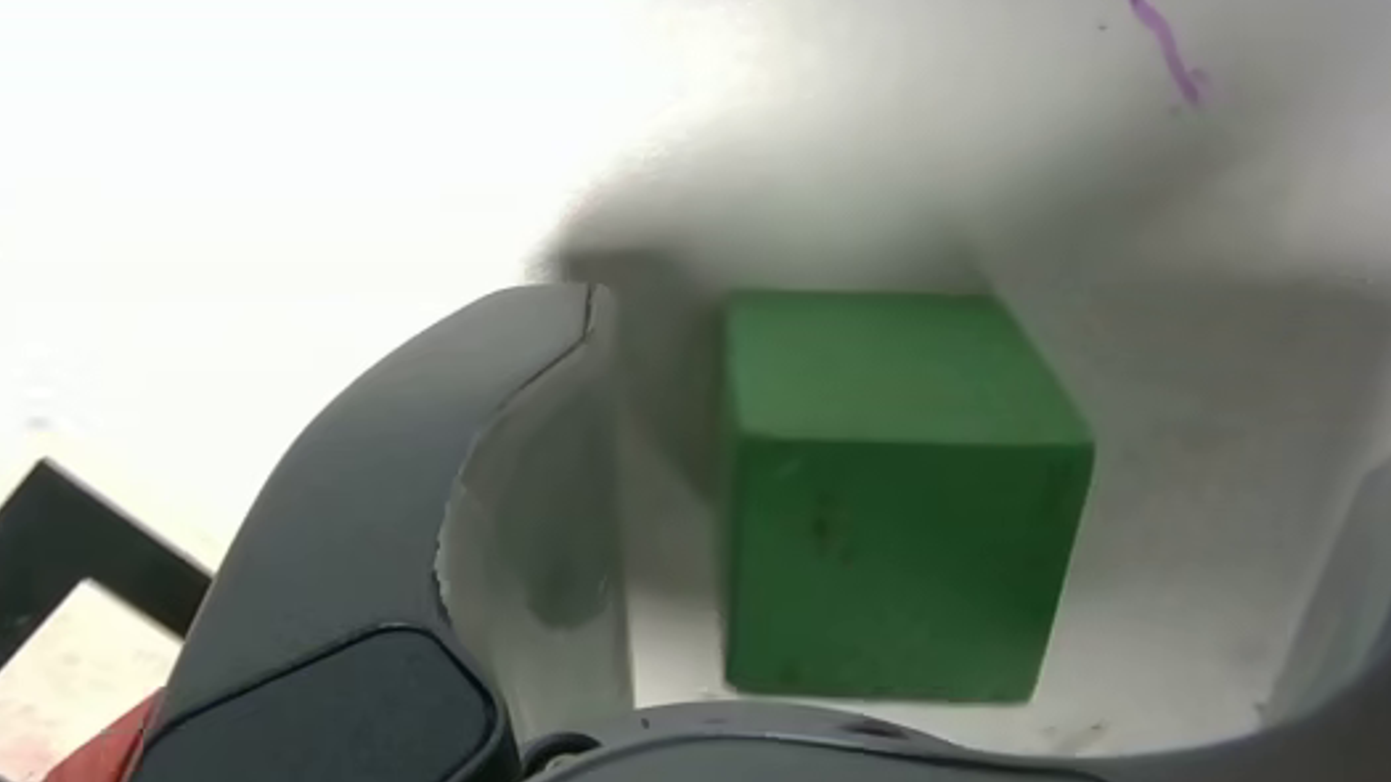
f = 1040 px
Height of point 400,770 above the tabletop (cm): 9
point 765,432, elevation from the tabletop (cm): 4
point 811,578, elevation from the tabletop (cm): 4
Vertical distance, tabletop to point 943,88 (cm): 0
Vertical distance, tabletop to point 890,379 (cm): 3
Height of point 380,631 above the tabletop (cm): 8
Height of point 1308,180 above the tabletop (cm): 0
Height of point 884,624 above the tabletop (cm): 4
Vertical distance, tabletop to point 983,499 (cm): 4
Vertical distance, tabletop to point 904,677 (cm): 4
